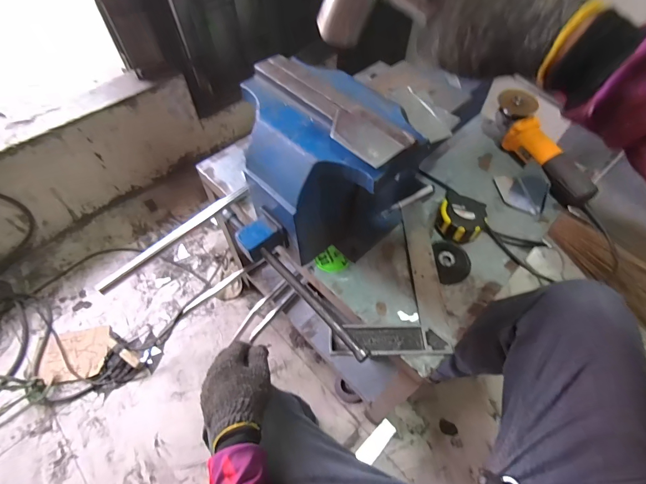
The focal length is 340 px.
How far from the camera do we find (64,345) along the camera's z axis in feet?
3.439

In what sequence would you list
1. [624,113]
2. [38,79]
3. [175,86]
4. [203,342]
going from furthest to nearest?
[38,79] → [175,86] → [203,342] → [624,113]

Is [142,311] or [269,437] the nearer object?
[269,437]

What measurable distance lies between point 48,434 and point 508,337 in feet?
3.778

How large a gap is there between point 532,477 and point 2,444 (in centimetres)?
122.5

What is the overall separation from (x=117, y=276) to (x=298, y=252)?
0.327m

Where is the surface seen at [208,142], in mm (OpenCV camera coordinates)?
(-486, -420, 1457)

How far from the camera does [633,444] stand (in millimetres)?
395

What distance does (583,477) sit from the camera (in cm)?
40.2

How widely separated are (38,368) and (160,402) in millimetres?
383

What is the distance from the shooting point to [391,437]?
3.053 feet

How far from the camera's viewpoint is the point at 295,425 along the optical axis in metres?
0.506

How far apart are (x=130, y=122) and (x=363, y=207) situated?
1005mm

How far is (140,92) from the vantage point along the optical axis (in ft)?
3.810

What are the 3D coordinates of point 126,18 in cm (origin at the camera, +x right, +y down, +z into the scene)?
(-58.7, -66.8, 102.4)

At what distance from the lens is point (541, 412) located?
44.7cm

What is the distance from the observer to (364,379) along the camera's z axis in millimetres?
862

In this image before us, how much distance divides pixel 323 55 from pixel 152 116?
2.791ft

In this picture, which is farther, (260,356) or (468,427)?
(468,427)

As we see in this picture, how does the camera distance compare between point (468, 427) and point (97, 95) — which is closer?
point (468, 427)

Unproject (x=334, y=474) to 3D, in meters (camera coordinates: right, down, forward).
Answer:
(0.015, 0.309, 0.456)

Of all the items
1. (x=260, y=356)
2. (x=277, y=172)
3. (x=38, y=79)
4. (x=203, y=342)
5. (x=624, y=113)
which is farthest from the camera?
(x=38, y=79)

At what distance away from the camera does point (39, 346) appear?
1.047 m
